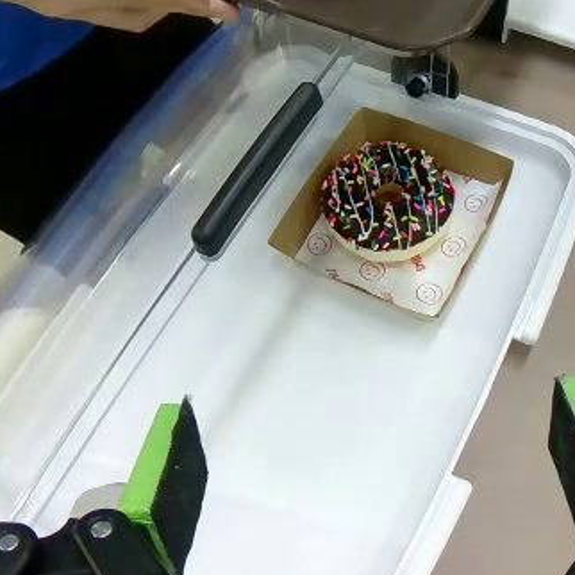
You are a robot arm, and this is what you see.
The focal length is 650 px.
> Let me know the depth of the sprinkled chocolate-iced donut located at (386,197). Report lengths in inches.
about 17.6 in
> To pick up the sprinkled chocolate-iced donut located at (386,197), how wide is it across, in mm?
about 87 mm
